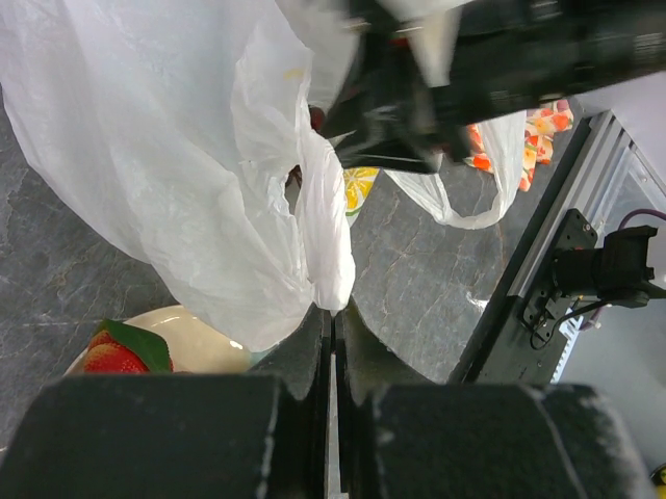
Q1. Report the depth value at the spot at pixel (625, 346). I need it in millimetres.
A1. 638 mm

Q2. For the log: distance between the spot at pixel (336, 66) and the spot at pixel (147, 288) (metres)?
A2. 0.258 m

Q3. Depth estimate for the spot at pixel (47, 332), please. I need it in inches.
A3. 12.4 in

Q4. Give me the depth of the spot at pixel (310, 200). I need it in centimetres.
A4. 9.5 cm

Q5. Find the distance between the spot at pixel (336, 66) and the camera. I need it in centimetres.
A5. 18.6 cm

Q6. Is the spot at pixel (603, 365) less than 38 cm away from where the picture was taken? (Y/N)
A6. N

